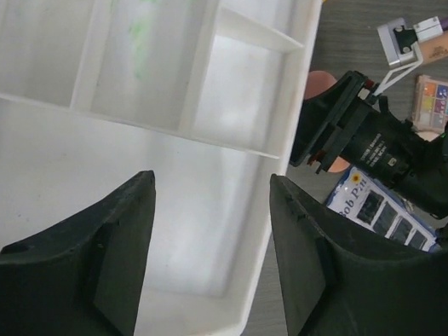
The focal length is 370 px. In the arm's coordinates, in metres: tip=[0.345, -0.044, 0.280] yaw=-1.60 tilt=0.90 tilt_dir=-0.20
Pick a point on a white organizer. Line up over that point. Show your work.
White organizer: pixel (157, 60)
Where the gripper would land: (189, 166)
Gap right in the picture ≈ -0.019 m
Gap up in the picture ≈ 0.057 m
Picture right, in the arm's axes = (cos(yaw), sin(yaw)) = (cos(-1.60), sin(-1.60)) = (-0.029, -1.000)
Picture up, in the arm's axes = (-sin(yaw), cos(yaw)) = (1.000, -0.029)
Move = gap right * picture right + gap up * picture up = -0.019 * (-0.029, -1.000) + 0.057 * (1.000, -0.029) = (0.058, 0.017) m
Target = tip + move = (0.345, -0.044) + (0.058, 0.017) = (0.403, -0.027) m
Length of the move = sqrt(0.058^2 + 0.017^2) = 0.060 m
Lined up to begin with (within 0.02 m)? 0.060 >= 0.02, so no
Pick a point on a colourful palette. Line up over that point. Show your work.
Colourful palette: pixel (441, 95)
Where the gripper would land: (189, 166)
Gap right in the picture ≈ 0.355 m
Gap up in the picture ≈ 0.071 m
Picture right, in the arm's axes = (cos(yaw), sin(yaw)) = (cos(-1.60), sin(-1.60)) = (-0.029, -1.000)
Picture up, in the arm's axes = (-sin(yaw), cos(yaw)) = (1.000, -0.029)
Move = gap right * picture right + gap up * picture up = 0.355 * (-0.029, -1.000) + 0.071 * (1.000, -0.029) = (0.061, -0.357) m
Target = tip + move = (0.345, -0.044) + (0.061, -0.357) = (0.406, -0.401) m
Length of the move = sqrt(0.061^2 + (-0.357)^2) = 0.362 m
Lined up to begin with (within 0.02 m)? 0.362 >= 0.02, so no
